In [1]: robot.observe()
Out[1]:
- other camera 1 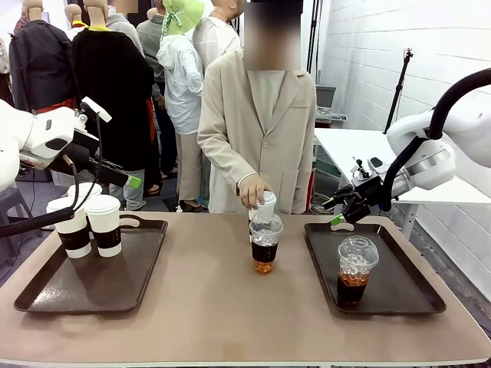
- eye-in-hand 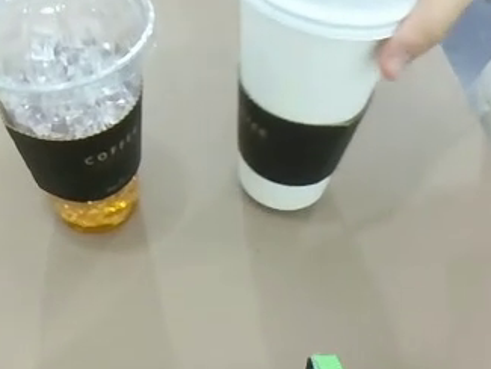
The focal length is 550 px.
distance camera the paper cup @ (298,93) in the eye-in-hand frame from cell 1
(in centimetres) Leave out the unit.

26.7

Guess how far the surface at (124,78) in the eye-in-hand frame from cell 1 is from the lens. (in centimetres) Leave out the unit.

23.8

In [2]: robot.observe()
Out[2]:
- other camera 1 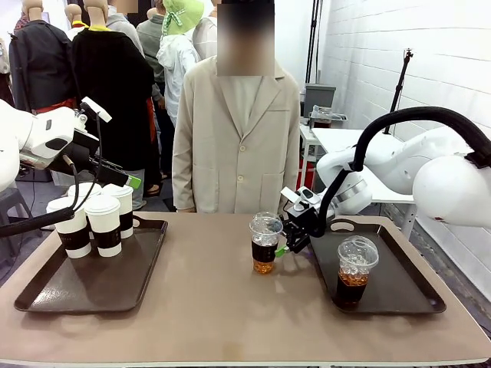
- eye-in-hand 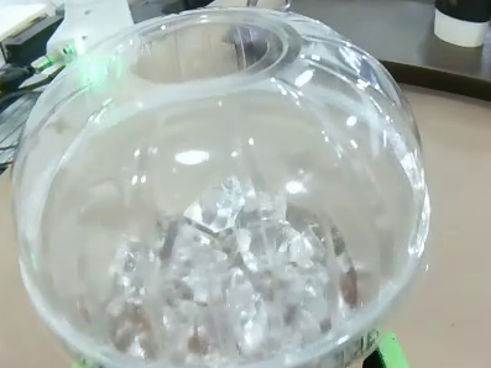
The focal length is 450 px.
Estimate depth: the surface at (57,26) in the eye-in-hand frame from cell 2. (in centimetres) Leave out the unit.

91.0

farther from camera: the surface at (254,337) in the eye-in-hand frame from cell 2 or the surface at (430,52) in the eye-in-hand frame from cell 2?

surface at (430,52) in the eye-in-hand frame from cell 2

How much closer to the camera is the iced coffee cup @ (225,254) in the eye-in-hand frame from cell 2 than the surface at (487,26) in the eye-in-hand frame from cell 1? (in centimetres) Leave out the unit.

194.9

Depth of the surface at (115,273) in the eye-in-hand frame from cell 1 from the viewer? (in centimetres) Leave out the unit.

32.6

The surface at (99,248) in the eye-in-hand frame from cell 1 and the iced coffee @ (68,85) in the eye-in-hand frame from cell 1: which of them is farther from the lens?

surface at (99,248) in the eye-in-hand frame from cell 1

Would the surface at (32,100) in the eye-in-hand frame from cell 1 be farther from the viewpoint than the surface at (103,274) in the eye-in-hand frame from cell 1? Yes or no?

No

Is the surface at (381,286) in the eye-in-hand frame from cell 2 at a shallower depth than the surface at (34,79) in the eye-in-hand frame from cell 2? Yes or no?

Yes

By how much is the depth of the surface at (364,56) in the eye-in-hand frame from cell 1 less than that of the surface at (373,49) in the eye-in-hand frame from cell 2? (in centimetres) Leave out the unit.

20.4

